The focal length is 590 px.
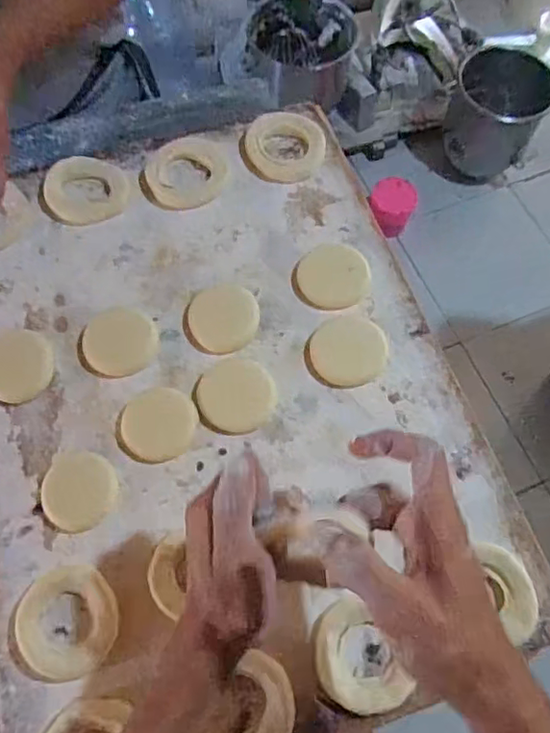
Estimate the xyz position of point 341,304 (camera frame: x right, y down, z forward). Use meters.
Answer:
(0.062, -0.058, 0.546)

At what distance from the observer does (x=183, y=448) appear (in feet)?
1.594

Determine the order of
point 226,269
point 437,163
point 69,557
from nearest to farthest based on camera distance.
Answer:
point 69,557, point 226,269, point 437,163

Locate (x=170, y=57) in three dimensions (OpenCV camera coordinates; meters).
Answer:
(-0.300, -0.888, 1.686)

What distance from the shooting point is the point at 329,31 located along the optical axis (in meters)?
1.666

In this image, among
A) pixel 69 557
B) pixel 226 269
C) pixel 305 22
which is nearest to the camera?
pixel 69 557

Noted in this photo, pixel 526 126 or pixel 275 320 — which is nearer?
pixel 275 320

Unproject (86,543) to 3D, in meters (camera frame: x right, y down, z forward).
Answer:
(-0.147, 0.138, 0.458)

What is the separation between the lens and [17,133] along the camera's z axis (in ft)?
2.098

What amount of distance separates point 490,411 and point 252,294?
1.102 m

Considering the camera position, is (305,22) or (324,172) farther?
(305,22)

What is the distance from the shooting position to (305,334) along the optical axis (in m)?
0.535

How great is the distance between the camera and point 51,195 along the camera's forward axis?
0.595m

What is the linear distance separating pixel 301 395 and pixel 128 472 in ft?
0.520

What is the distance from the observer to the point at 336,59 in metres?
1.694

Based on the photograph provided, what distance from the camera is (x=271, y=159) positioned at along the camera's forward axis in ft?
2.019

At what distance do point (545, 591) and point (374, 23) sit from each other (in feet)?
6.252

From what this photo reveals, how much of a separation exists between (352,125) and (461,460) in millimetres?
1542

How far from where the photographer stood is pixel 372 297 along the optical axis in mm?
546

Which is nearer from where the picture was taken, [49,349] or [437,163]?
[49,349]

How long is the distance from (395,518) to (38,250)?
0.436m

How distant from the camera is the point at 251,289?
55.2cm

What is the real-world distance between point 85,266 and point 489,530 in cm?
43.1
